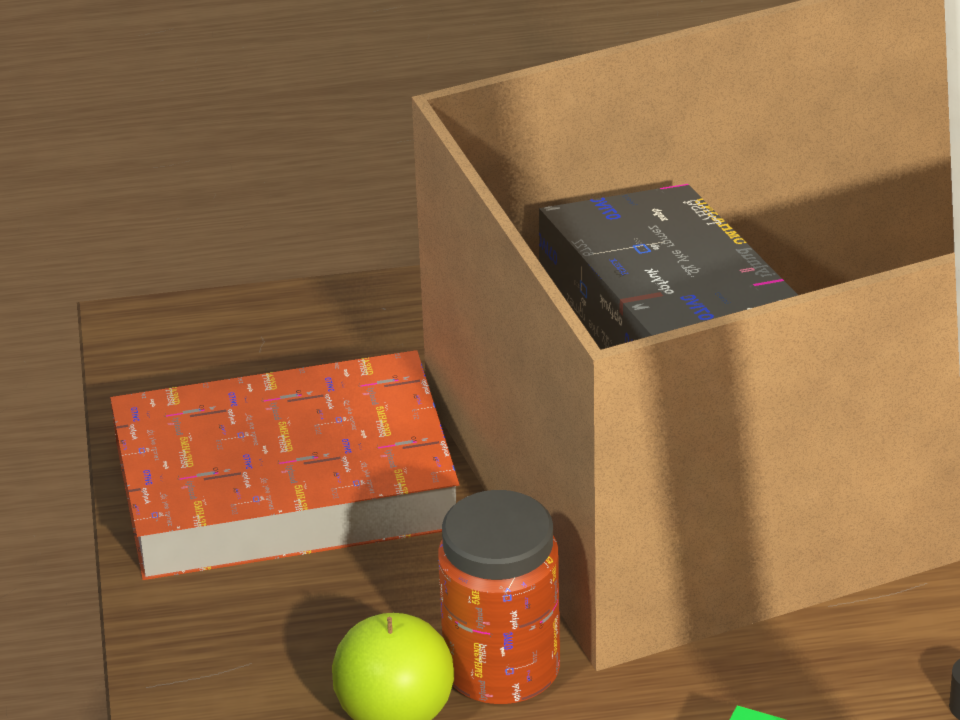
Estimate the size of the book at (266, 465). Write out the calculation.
Physical size ≈ 18.7 cm
Opposite edges: (125, 488), (444, 437)
Size in pixels = sqrt((444 - 125)^2 + (488 - 437)^2) = 323 px
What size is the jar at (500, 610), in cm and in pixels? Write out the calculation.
Physical size ≈ 11.8 cm
Opposite edges: (495, 490), (504, 703)
Size in pixels = sqrt((504 - 495)^2 + (703 - 490)^2) = 213 px
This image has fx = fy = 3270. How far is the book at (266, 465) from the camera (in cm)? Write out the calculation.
Depth = focal length * physical size / size in pixels = 3270 * 18.7 / 323 = 189.3 cm
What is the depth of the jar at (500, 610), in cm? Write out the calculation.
Depth = focal length * physical size / size in pixels = 3270 * 11.8 / 213 = 181.2 cm
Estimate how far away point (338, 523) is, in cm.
187.7
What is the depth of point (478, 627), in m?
1.74
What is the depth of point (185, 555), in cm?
186.8
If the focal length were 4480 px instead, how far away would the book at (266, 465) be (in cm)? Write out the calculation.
Depth = focal length * physical size / size in pixels = 4480 * 18.7 / 323 = 259.4 cm
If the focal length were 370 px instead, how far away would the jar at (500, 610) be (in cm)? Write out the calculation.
Depth = focal length * physical size / size in pixels = 370 * 11.8 / 213 = 20.5 cm
